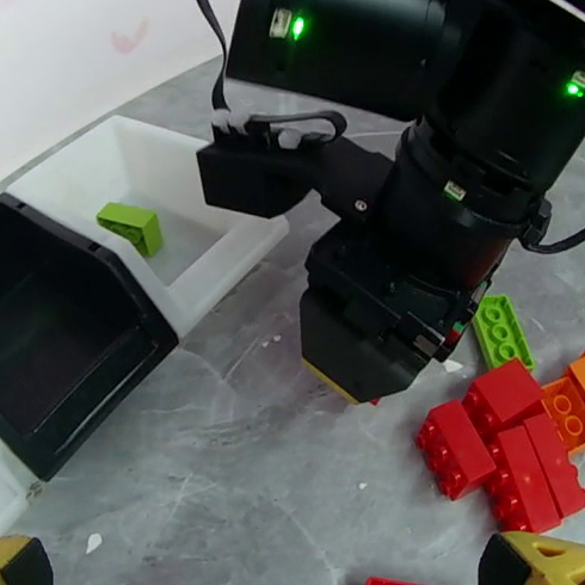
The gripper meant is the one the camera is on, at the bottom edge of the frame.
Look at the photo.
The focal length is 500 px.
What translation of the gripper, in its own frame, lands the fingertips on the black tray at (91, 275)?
0.112 metres to the left, 0.027 metres down and 0.224 metres forward

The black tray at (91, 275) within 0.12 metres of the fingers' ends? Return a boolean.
False

